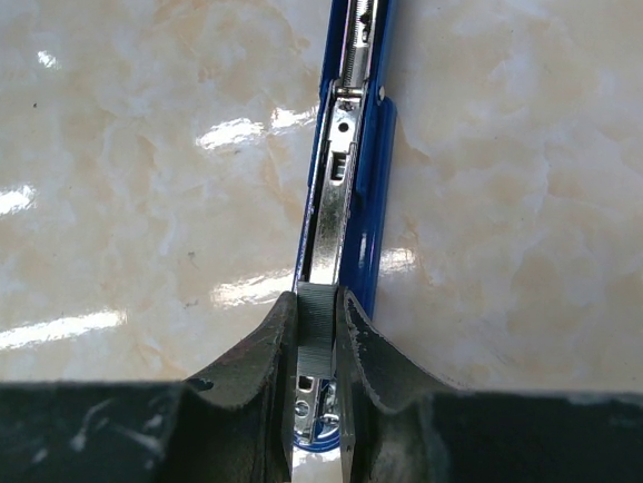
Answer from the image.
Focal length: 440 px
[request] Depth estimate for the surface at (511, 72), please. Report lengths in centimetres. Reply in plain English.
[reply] Along the camera's viewing axis, the surface at (511, 72) is 18.0 cm out.
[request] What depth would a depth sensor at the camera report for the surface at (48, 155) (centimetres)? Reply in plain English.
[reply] The surface at (48, 155) has a depth from the camera of 24.0 cm.
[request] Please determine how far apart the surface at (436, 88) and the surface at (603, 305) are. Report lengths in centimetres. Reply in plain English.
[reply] The surface at (436, 88) and the surface at (603, 305) sit about 11.1 cm from each other.
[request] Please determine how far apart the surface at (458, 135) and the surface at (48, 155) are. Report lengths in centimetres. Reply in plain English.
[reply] Straight-line distance, the surface at (458, 135) to the surface at (48, 155): 21.5 cm.
